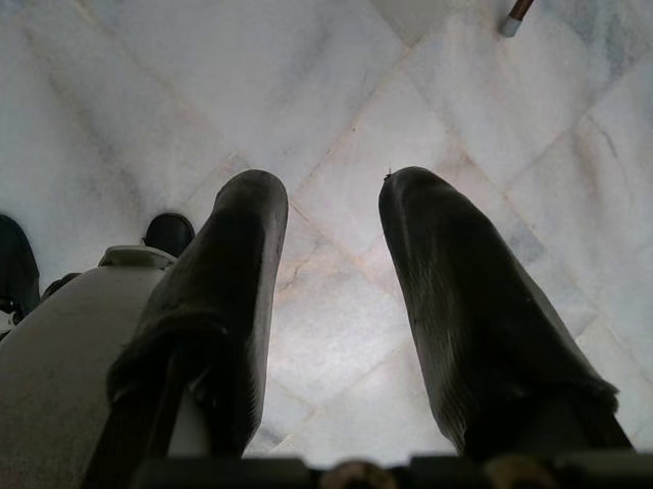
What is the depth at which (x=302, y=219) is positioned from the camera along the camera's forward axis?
2.056 ft

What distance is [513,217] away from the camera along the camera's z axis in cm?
68.4

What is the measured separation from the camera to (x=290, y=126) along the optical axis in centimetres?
59.6

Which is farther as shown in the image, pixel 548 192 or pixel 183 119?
pixel 548 192

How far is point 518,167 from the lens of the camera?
26.32 inches

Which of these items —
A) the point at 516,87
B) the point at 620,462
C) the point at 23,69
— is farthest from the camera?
the point at 516,87

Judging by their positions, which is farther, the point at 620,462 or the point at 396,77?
the point at 396,77

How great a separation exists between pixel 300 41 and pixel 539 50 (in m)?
0.38

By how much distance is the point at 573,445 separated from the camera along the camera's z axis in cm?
6.2

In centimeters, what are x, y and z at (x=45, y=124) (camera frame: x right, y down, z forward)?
(-36.8, -14.9, 53.9)

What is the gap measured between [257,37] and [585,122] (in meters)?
0.55

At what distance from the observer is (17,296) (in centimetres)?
51.6

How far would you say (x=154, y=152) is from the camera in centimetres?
56.8

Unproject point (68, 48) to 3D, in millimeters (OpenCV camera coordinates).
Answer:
(-331, -246, 530)

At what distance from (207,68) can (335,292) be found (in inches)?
15.00

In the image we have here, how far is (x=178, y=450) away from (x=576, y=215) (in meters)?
0.79

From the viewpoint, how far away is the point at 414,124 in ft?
2.06

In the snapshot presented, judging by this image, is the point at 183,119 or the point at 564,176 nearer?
the point at 183,119

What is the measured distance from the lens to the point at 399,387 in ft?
2.33

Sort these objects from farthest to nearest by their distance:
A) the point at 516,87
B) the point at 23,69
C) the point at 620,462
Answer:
1. the point at 516,87
2. the point at 23,69
3. the point at 620,462

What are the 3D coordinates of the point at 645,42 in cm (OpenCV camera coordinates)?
(52.7, -32.0, 66.6)

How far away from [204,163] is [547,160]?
55.0 cm

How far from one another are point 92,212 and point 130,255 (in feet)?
1.21
